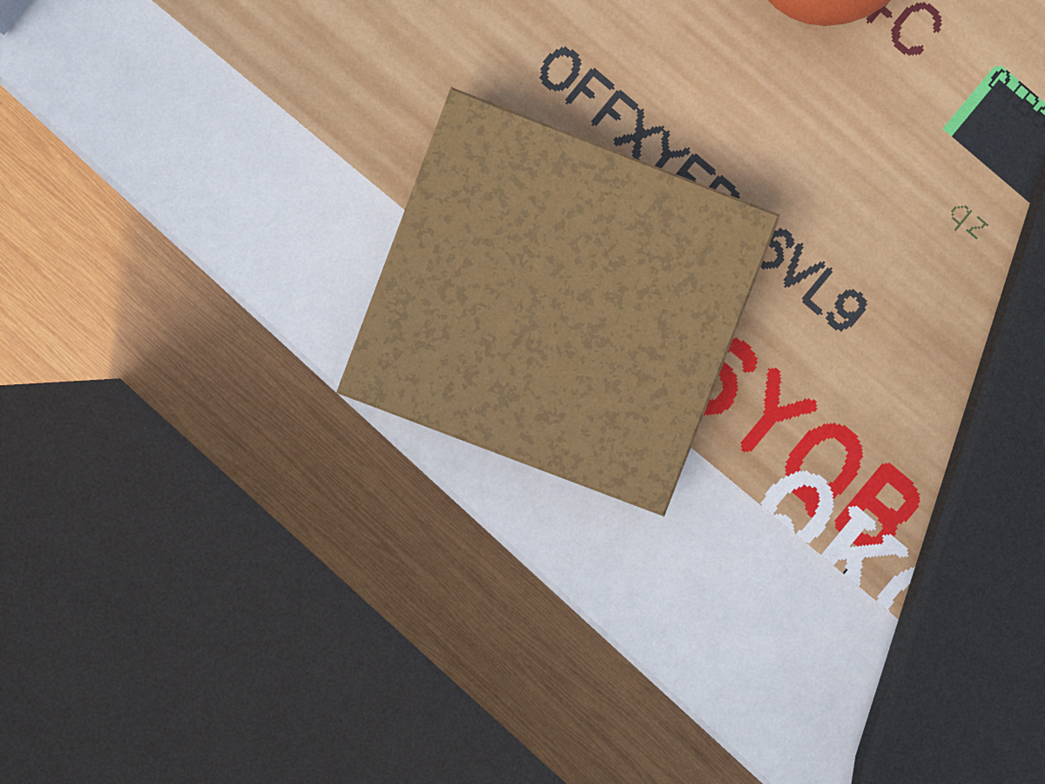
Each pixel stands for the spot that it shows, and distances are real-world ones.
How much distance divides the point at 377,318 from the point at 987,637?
179mm

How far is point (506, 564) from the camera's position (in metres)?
1.131

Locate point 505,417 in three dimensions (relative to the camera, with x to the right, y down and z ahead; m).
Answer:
(-0.004, 0.006, 0.259)

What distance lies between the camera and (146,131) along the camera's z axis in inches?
11.05

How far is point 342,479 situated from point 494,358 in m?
0.891

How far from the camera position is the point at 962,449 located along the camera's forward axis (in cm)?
27.9

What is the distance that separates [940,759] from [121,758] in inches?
17.02

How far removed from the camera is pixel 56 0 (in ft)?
0.916

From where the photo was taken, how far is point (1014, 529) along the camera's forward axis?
0.278 metres

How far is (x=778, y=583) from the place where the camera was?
0.945ft

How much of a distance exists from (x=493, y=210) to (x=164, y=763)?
17.70 inches

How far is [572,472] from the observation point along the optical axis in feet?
0.852

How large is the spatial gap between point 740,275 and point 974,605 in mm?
108

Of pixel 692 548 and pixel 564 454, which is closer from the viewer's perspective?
pixel 564 454

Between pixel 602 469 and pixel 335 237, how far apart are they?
94mm

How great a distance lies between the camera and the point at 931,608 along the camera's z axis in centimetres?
27.8

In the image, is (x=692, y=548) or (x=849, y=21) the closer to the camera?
(x=849, y=21)

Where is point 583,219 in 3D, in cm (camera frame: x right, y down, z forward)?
(1.5, -4.2, 25.8)

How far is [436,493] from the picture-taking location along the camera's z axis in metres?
1.127

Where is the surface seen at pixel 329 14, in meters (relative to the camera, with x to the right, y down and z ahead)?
(-0.051, -0.099, 0.280)
